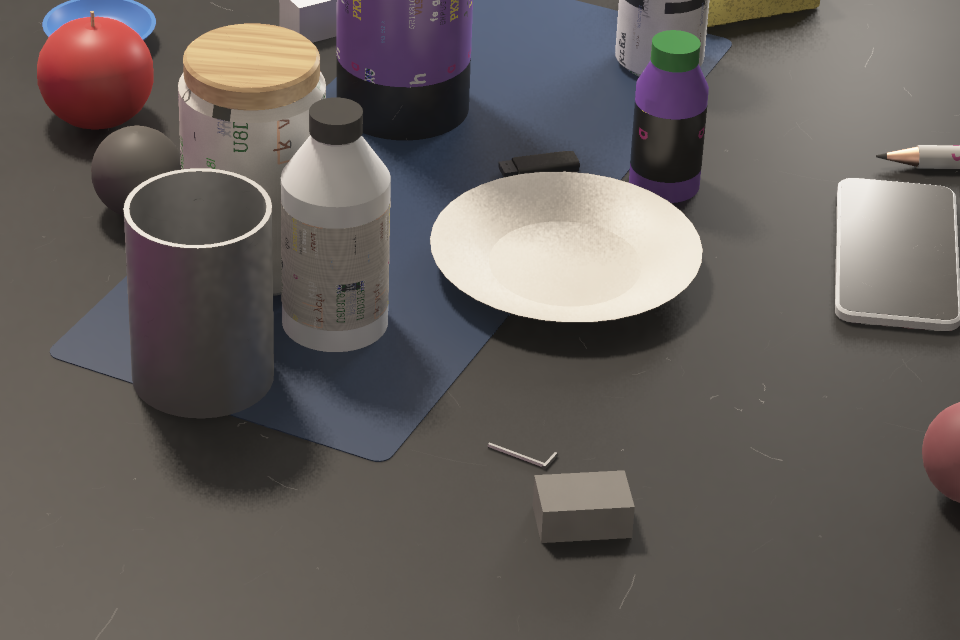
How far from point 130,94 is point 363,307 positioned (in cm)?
27.2

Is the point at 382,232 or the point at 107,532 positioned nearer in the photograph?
the point at 107,532

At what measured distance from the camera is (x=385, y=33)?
1.737 meters

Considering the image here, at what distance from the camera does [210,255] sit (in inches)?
57.83

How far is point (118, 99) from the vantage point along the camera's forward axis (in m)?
1.746

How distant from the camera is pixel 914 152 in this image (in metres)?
1.767

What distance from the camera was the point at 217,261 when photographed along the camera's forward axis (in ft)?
4.831

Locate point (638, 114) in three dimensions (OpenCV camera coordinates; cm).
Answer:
(9.9, -12.8, 170.9)

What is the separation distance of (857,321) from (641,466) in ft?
0.642

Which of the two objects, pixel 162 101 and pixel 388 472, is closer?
pixel 388 472

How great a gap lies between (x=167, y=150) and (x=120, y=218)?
0.057 m

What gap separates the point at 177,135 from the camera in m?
1.778

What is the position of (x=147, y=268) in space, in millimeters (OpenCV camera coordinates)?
(-180, -28, 1483)

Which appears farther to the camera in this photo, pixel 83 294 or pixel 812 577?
pixel 83 294

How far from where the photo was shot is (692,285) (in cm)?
165.6

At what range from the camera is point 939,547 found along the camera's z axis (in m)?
1.461

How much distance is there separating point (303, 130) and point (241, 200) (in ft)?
0.216
